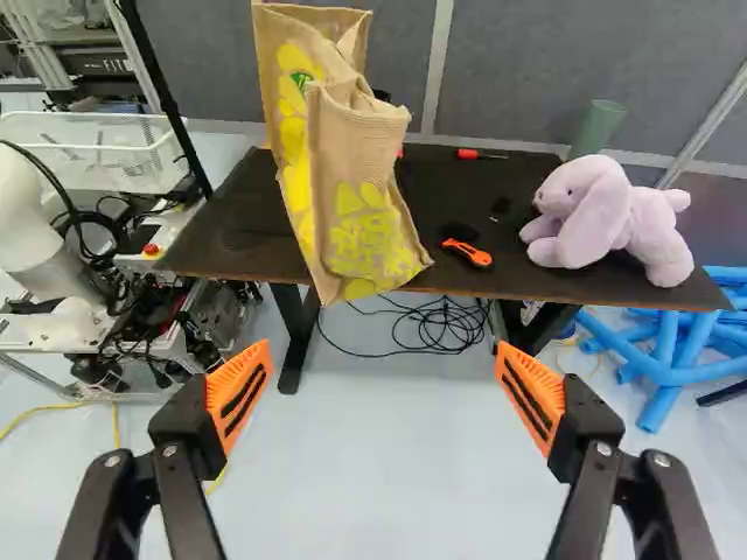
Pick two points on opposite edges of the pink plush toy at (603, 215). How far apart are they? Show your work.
Actual size ≈ 24.0 cm
Edge pixels: (534, 204), (675, 228)
Size in pixels = √((675 - 534)² + (228 - 204)²) = 143 px
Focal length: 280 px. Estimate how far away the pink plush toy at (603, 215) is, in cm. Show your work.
Depth = focal length × actual size / size in pixels = 280 × 24.0 / 143 = 47.0 cm
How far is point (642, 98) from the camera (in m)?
0.83
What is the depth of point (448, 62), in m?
0.82
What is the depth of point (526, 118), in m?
0.90
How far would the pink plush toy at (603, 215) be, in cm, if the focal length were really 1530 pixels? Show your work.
Depth = focal length × actual size / size in pixels = 1530 × 24.0 / 143 = 256.8 cm
